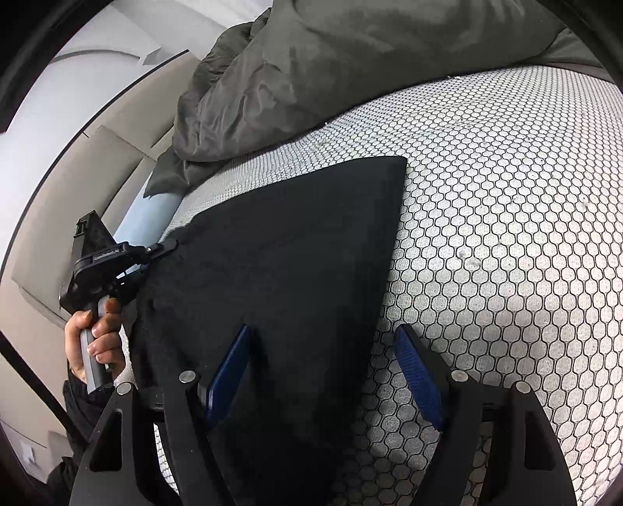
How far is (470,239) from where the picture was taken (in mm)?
124

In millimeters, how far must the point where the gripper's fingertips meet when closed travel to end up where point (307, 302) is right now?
26

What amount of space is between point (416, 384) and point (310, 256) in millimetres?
110

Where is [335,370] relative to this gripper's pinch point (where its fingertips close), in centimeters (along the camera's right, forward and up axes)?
(0.6, -0.8, -2.0)

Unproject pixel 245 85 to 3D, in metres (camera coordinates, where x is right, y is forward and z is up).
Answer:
(-0.143, 0.339, 0.342)

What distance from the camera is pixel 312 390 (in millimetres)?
117

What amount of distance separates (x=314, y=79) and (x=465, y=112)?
218 mm

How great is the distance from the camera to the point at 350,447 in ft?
0.359

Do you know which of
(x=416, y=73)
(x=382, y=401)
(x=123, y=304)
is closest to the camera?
(x=382, y=401)

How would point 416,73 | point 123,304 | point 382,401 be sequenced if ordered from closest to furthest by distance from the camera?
point 382,401 → point 416,73 → point 123,304

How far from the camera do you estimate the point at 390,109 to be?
0.778ft

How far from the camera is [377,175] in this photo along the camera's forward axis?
17.5cm

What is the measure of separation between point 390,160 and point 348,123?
149 millimetres

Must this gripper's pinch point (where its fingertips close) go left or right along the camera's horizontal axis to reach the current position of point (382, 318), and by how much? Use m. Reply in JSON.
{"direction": "right", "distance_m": 0.036}

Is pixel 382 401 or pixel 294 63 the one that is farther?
pixel 294 63

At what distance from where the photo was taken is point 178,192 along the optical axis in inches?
26.33

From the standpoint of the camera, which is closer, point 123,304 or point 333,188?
point 333,188

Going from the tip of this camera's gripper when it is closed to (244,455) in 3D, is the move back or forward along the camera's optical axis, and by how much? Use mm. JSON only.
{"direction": "back", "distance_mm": 27}

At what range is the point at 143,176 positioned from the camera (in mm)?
881

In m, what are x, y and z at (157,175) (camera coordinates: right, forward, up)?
(-0.557, 0.629, 0.309)

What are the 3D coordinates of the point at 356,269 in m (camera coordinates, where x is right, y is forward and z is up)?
(0.022, 0.146, -0.002)

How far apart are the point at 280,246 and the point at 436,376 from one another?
14.6 centimetres

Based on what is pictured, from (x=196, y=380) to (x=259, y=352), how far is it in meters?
0.071

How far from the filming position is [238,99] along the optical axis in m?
0.361

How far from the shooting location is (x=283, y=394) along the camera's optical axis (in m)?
0.120

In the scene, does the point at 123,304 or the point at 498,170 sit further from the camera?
the point at 123,304

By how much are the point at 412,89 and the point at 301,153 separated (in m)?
0.182
